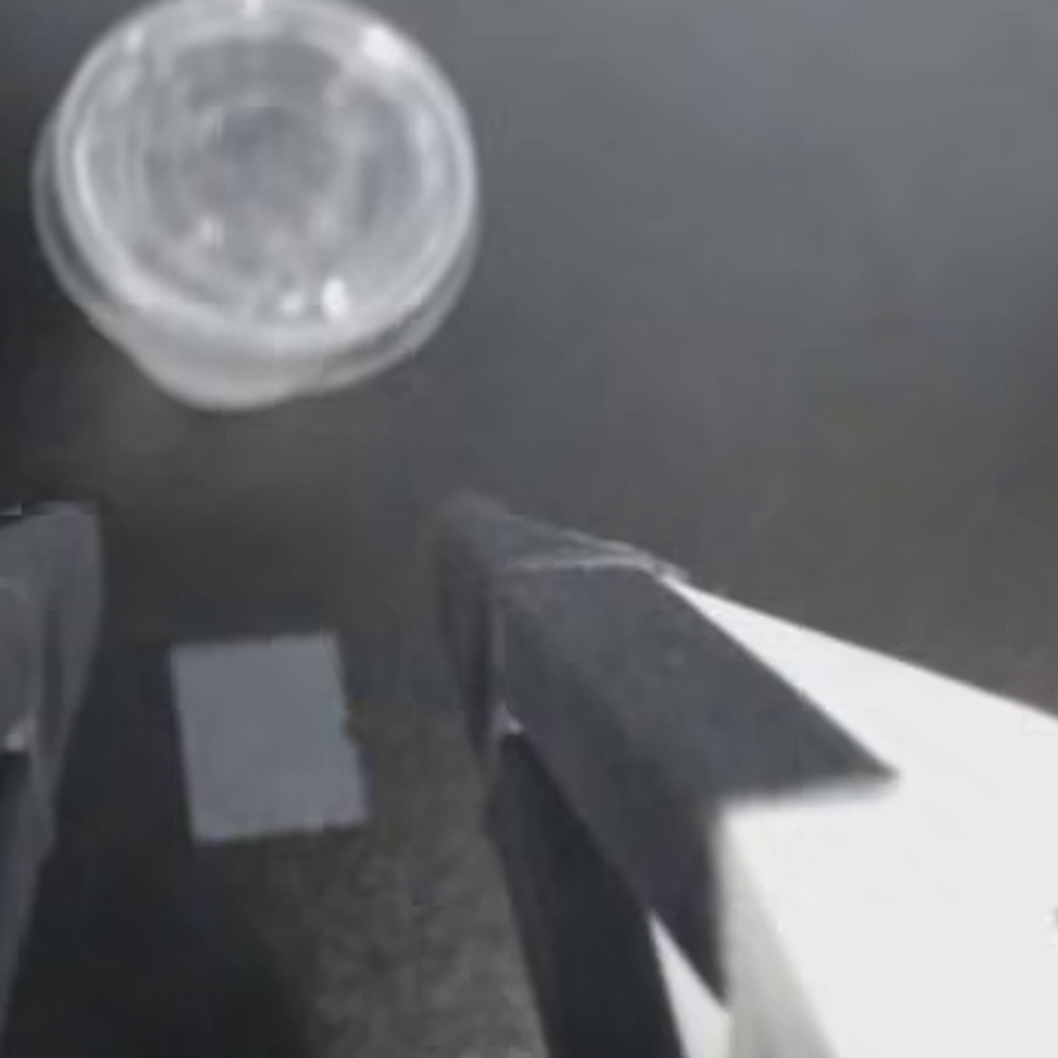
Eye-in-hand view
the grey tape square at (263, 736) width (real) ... 18 mm.
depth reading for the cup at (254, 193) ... 223 mm.
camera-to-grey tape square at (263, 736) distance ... 209 mm.
